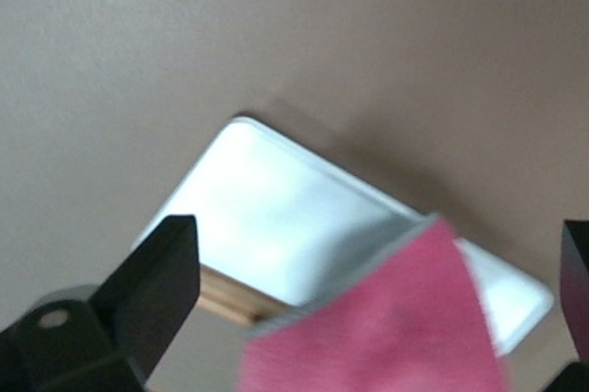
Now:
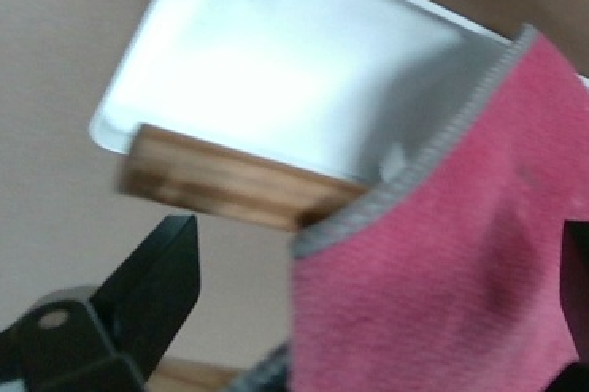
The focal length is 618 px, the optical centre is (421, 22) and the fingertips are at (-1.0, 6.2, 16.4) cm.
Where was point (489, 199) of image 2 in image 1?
[368, 325]
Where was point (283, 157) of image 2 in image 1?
[255, 284]
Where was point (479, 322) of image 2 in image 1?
out of view
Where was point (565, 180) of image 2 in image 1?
[429, 322]
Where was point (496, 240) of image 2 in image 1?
[366, 352]
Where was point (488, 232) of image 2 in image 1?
[362, 345]
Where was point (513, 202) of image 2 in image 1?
[385, 330]
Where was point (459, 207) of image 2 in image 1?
[346, 325]
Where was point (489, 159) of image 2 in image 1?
[375, 299]
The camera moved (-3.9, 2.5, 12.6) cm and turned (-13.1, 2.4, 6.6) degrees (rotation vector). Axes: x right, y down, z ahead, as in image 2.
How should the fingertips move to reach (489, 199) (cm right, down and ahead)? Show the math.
In image 1: (368, 325)
Lens distortion: small
With the camera's turn undone = (368, 325) rotated by (13.1, -2.4, -6.6) degrees = (372, 171)
Disparity in x = 372 - 489 = -117 px
Pixels from centre = 372 - 421 = -49 px
Depth = (focal length * move right - pixels from centre * move ahead) / disparity = (618 * (-3.9) - (-49) * 12.6) / (-117) = (-2410.2 - (-617.4)) / (-117) = -1792.8 / (-117) = 15.3 cm
Right of the camera = (x - centre x) * depth / focal length = (489 - 421) * 15.3 / 618 = 1.7 cm
Down from the camera = (y - centre y) * depth / focal length = (199 - 22) * 15.3 / 618 = 4.4 cm
From the fingertips = (right, down, depth) - fingertips = (1.7, 4.4, 15.3) - (-1.0, 6.2, 16.4) = (2.7, -1.8, -1.1) cm
Between the fingers? no
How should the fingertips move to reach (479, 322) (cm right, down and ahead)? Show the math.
In image 1: out of view, so can't triangulate
Depth: about 14.9 cm
Right of the camera = (x - centre x) * depth / focal length = (479 - 421) * 14.9 / 618 = 1.4 cm
Down from the camera = (y - centre y) * depth / focal length = (322 - 22) * 14.9 / 618 = 7.2 cm
From the fingertips = (right, down, depth) - fingertips = (1.4, 7.2, 14.9) - (-1.0, 6.2, 16.4) = (2.4, 1.0, -1.5) cm
Between the fingers? maybe
